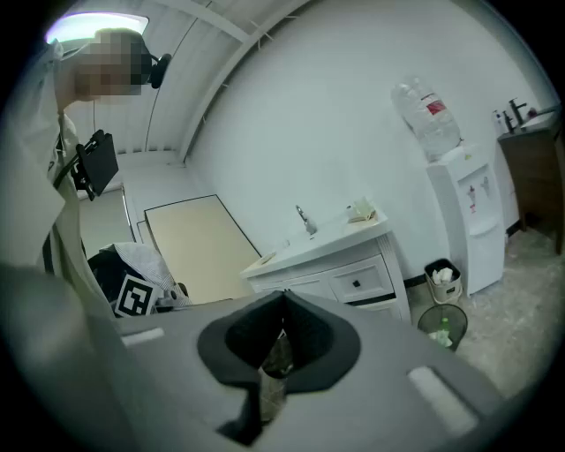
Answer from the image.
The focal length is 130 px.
Input: Would you say pixel (232, 169) lies more than 70 cm from where the camera is? (yes/no)
Output: Yes.
Input: Would you say pixel (378, 305) lies more than 30 cm from where the camera is? (yes/no)
Output: Yes.
Input: Would you say pixel (346, 191) lies more than 60 cm from where the camera is? (yes/no)
Output: Yes.
Input: Would you say pixel (391, 267) lies more than 100 cm from where the camera is? (yes/no)
Output: No.
Input: Would you say pixel (231, 293) lies more than 60 cm from where the camera is? (yes/no)
Output: Yes.
Input: Would you say pixel (361, 175) lies more than 100 cm from where the camera is? (yes/no)
Output: No.
Input: How far is it from pixel (391, 267) over to pixel (232, 169)?
Output: ~157.0 cm.
Input: the camera and pixel (239, 292) more than 55 cm apart? (yes/no)
Output: Yes.
